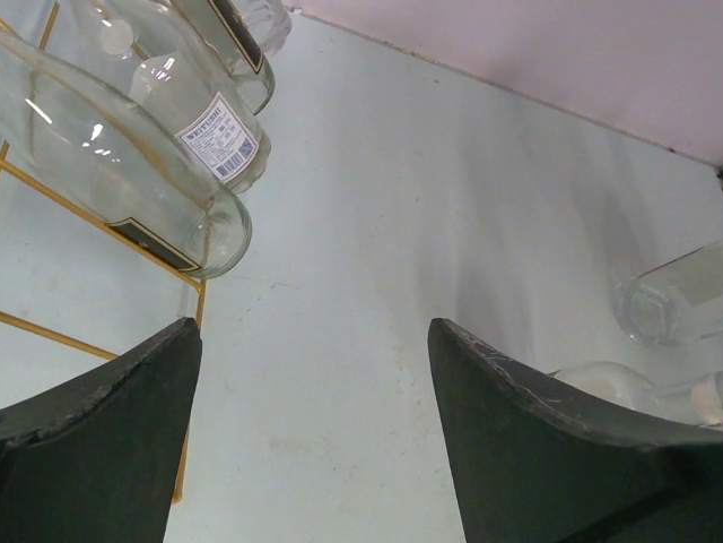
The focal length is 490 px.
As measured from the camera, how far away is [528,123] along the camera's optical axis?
2.396 feet

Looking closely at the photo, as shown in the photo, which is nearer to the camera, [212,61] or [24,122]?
[24,122]

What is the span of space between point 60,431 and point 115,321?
1.164ft

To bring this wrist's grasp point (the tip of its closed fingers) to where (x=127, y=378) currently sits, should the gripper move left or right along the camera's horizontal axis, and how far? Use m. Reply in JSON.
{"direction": "left", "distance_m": 0.030}

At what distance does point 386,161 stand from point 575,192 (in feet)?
0.961

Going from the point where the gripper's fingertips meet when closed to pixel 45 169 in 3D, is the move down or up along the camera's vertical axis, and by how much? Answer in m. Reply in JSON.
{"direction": "up", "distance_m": 0.080}

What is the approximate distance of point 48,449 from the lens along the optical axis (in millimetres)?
63

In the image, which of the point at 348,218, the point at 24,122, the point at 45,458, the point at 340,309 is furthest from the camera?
the point at 348,218

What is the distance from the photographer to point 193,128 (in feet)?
1.186

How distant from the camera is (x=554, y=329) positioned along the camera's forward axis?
0.573m

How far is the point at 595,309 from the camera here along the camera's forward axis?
61.6cm

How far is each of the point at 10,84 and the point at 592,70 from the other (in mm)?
746

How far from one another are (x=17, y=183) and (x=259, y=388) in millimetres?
276

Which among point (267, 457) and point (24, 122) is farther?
point (267, 457)

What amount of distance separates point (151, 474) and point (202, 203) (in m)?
0.317

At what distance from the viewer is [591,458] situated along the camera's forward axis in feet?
0.209

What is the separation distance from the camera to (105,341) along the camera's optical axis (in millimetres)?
373

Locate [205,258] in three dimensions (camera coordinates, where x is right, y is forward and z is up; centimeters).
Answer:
(-12.7, 38.2, 1.1)

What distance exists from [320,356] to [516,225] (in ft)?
1.061

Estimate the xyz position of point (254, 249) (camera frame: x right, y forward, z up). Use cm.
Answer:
(-10.4, 46.3, 2.1)

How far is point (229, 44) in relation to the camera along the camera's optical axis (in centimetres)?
41.7

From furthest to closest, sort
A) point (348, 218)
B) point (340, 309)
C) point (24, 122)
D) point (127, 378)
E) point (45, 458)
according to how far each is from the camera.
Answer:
point (348, 218) → point (340, 309) → point (24, 122) → point (127, 378) → point (45, 458)

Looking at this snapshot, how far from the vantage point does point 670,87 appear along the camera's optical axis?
30.21 inches

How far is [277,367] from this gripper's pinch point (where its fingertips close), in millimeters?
288

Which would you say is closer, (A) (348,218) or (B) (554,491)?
(B) (554,491)

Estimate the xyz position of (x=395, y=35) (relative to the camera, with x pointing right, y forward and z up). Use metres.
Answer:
(0.046, 0.682, 0.329)

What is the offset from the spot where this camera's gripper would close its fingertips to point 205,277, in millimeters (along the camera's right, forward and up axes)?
(-115, 246, 13)
